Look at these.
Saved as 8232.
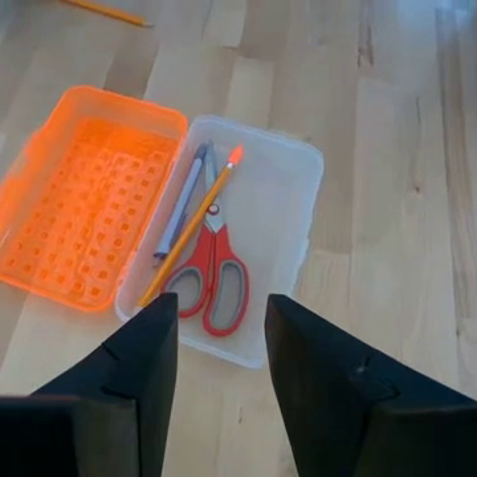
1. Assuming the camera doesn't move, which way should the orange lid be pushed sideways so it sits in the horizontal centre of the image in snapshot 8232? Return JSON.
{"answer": "right"}
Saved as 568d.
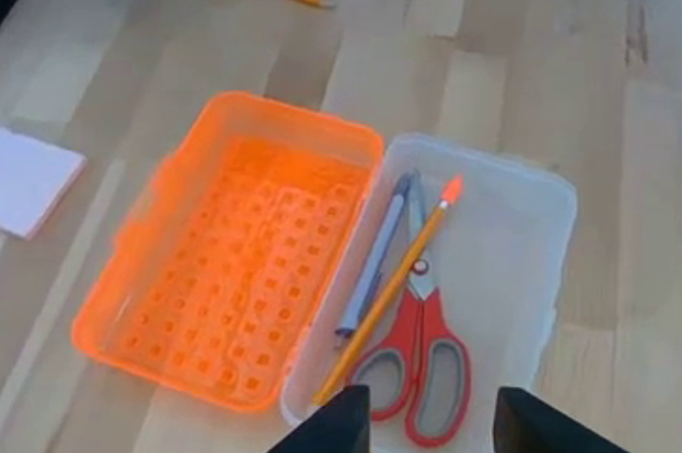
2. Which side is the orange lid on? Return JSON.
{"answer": "left"}
